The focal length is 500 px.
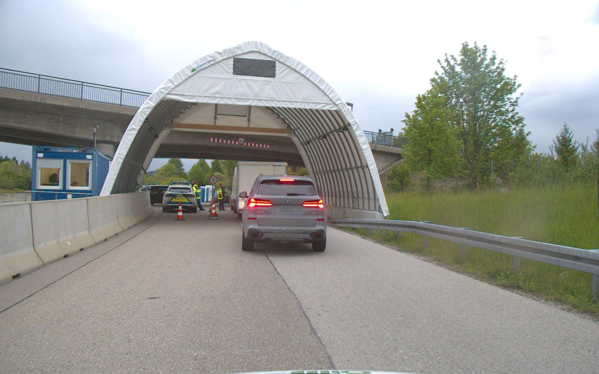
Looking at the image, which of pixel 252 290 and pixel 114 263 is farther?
pixel 114 263

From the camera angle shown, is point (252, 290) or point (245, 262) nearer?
point (252, 290)

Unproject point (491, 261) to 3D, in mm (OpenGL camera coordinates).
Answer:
(3926, -1542, -10570)

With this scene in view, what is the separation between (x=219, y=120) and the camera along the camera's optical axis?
28562 mm

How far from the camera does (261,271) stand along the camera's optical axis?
9013mm

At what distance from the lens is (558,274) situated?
27.1ft

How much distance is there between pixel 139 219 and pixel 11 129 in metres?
22.2

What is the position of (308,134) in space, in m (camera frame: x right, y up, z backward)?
(0.21, 2.55, -27.36)

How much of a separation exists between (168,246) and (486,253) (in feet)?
24.5

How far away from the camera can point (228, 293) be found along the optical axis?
22.8ft

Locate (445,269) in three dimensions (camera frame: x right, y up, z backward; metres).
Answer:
(2.66, -1.55, -9.54)

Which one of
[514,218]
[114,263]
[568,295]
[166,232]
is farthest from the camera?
[166,232]

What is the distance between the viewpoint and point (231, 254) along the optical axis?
36.3 ft

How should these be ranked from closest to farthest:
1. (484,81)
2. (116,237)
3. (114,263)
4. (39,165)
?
1. (114,263)
2. (116,237)
3. (39,165)
4. (484,81)

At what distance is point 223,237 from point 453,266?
692cm

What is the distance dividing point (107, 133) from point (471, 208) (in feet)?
89.5

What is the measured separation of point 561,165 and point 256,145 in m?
26.8

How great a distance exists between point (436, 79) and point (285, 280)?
96.3 ft

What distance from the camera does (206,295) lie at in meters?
6.94

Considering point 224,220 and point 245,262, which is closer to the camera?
point 245,262

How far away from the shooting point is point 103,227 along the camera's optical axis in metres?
14.1

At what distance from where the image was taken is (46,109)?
3215 cm

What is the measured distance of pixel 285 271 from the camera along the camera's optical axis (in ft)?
29.9
